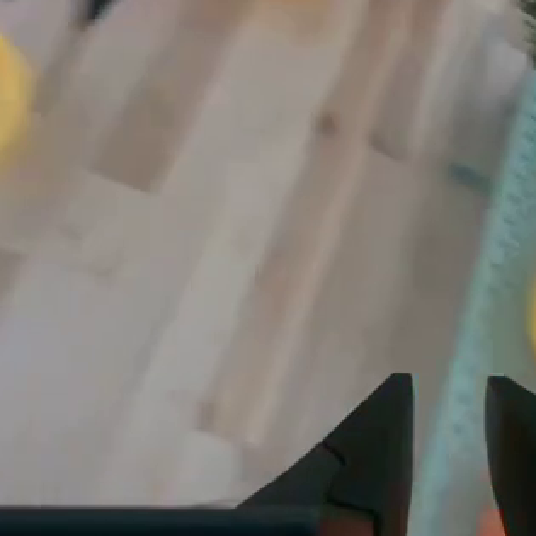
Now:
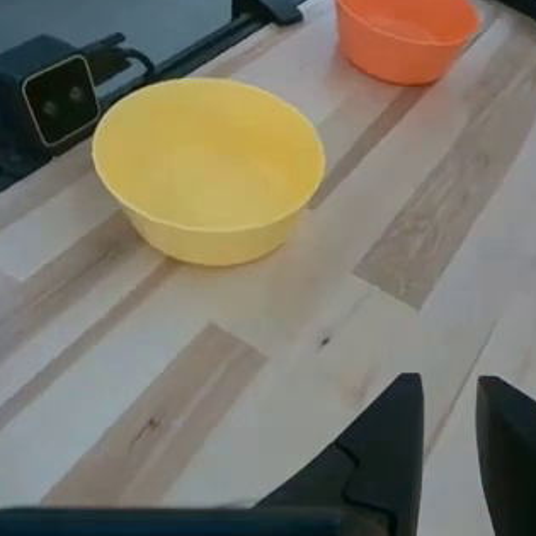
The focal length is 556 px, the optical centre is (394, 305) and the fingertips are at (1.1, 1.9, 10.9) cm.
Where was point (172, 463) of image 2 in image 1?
out of view
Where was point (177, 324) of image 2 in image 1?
out of view
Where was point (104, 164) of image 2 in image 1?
out of view
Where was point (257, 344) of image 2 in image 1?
[12, 247]
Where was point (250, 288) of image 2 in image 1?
out of view
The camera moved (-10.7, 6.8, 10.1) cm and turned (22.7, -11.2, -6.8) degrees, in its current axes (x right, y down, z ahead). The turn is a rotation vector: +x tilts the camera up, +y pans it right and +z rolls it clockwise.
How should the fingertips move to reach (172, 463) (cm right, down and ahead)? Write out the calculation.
In image 1: out of view, so can't triangulate
Estimated depth ≈ 24.9 cm
Right of the camera = (x - centre x) · depth / focal length = (172 - 394) · 24.9 / 556 = -9.9 cm
Down from the camera = (y - centre y) · depth / focal length = (463 - 305) · 24.9 / 556 = 7.1 cm
From the fingertips = (right, down, depth) - fingertips = (-9.9, 7.1, 24.9) - (1.1, 1.9, 10.9) = (-11.0, 5.2, 14.0) cm
Would closing now pinch that exact spot? no
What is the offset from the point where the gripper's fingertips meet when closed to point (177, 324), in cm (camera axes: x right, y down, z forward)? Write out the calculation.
In image 1: out of view, so can't triangulate
Estimated depth ≈ 28.8 cm
Right of the camera = (x - centre x) · depth / focal length = (177 - 394) · 28.8 / 556 = -11.2 cm
Down from the camera = (y - centre y) · depth / focal length = (324 - 305) · 28.8 / 556 = 1.0 cm
From the fingertips = (right, down, depth) - fingertips = (-11.2, 1.0, 28.8) - (1.1, 1.9, 10.9) = (-12.3, -0.9, 17.9) cm
Would closing now pinch that exact spot? no
